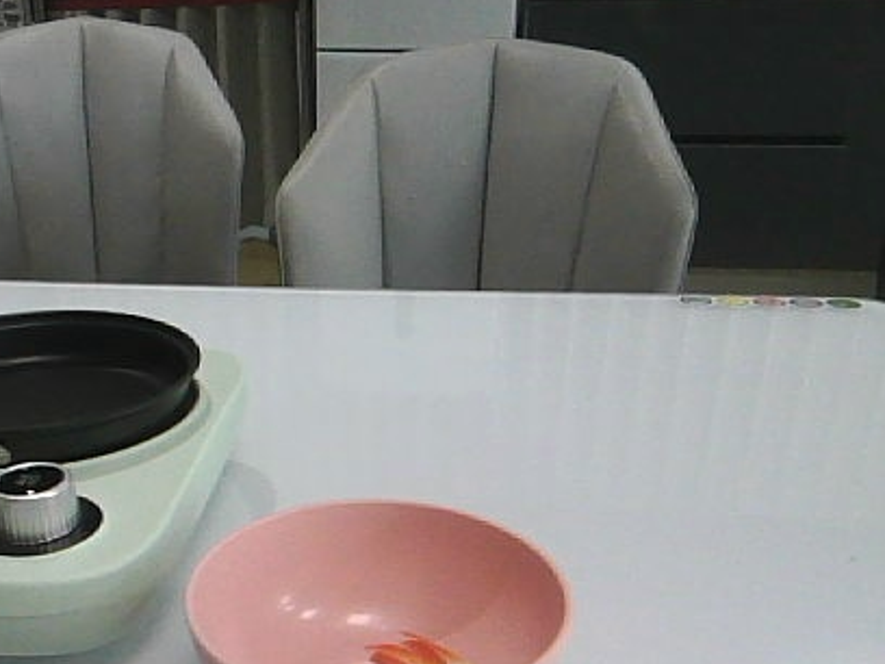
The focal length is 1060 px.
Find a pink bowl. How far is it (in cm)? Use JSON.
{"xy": [309, 586], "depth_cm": 42.0}
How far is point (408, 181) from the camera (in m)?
1.297
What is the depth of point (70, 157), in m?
1.740
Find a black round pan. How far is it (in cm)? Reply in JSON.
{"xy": [59, 385], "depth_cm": 55.8}
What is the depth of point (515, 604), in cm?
39.5
